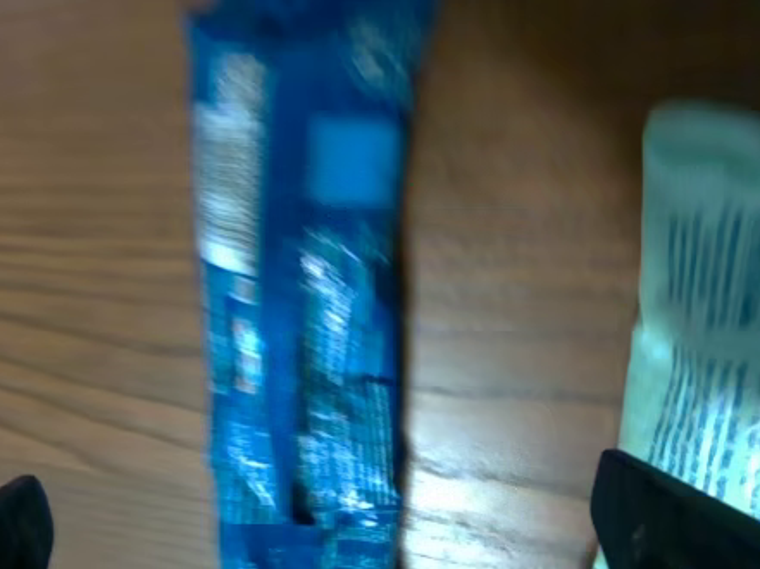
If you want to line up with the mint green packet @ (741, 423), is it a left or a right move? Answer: Right
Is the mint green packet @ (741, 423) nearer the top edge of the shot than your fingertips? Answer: Yes
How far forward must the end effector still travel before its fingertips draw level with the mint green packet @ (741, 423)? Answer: 1.6 centimeters
